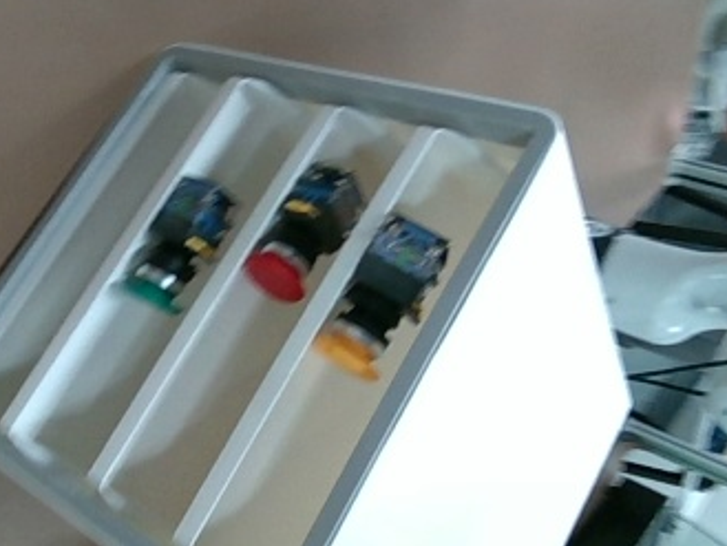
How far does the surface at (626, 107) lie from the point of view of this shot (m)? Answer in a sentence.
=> Relative to the camera, the surface at (626, 107) sits at a depth of 1.335 meters.
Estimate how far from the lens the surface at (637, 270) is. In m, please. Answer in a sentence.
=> The distance from the camera to the surface at (637, 270) is 0.987 meters.
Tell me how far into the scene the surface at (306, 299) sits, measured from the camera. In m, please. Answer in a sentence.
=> In this image, the depth of the surface at (306, 299) is roughly 0.468 meters.
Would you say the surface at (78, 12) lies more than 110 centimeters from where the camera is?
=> No
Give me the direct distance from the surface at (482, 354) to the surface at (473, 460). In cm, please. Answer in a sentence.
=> The Euclidean distance from the surface at (482, 354) to the surface at (473, 460) measures 6.9 centimeters.
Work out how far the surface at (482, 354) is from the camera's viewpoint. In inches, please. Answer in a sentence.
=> The camera sees the surface at (482, 354) at a depth of 16.8 inches.
